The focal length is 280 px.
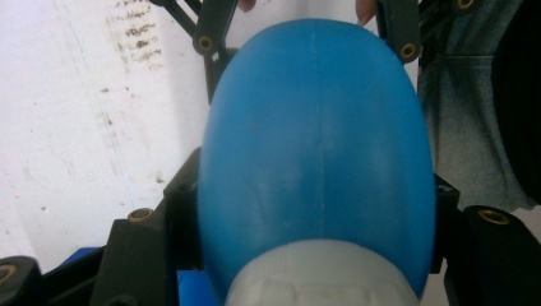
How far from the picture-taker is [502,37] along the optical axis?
0.981ft

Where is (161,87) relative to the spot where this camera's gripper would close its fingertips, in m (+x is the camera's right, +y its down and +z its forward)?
(-0.113, -0.070, 0.146)

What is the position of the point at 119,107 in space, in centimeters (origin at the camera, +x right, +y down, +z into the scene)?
(-14.9, -4.5, 27.0)

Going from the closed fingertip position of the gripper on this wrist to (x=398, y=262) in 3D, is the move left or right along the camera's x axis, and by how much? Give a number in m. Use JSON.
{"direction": "right", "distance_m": 0.021}

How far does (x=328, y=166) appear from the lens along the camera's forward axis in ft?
0.211

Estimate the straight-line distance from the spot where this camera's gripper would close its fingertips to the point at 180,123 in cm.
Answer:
18.8

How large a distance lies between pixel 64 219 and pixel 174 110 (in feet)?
0.660

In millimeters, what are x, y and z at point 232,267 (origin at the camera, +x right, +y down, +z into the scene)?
(-9, 28, 67)

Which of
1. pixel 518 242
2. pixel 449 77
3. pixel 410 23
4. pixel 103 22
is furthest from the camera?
pixel 449 77

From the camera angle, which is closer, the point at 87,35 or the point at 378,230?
the point at 378,230

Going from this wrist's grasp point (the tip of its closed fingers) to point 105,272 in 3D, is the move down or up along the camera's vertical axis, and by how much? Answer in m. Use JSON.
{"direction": "down", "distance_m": 0.017}

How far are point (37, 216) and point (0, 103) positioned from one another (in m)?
0.133

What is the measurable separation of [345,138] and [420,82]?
0.392 m

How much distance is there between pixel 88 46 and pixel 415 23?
278 millimetres

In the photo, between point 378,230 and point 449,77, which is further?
point 449,77

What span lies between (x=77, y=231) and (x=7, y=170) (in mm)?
100

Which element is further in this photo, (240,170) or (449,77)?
(449,77)

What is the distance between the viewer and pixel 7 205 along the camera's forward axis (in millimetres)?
325

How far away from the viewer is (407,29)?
85 millimetres

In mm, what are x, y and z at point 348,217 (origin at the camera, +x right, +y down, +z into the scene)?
(18, 15, 64)

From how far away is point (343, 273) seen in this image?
5.4 centimetres

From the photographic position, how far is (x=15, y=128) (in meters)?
0.288

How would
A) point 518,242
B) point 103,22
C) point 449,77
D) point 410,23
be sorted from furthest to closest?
point 449,77
point 103,22
point 410,23
point 518,242

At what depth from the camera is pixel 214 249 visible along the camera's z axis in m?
0.070

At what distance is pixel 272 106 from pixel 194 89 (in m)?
0.209

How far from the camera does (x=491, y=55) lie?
1.014 feet

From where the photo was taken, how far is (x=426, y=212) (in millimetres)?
66
